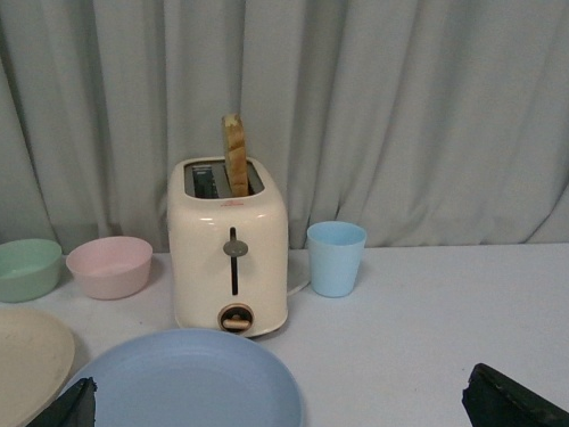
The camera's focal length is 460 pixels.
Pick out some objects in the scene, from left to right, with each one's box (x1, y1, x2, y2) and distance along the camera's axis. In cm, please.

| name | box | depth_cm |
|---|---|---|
| pink bowl | [66, 236, 152, 299] | 67.3 |
| cream toaster | [167, 157, 288, 337] | 45.2 |
| bread slice | [222, 114, 248, 197] | 50.8 |
| light blue cup | [307, 221, 366, 297] | 56.9 |

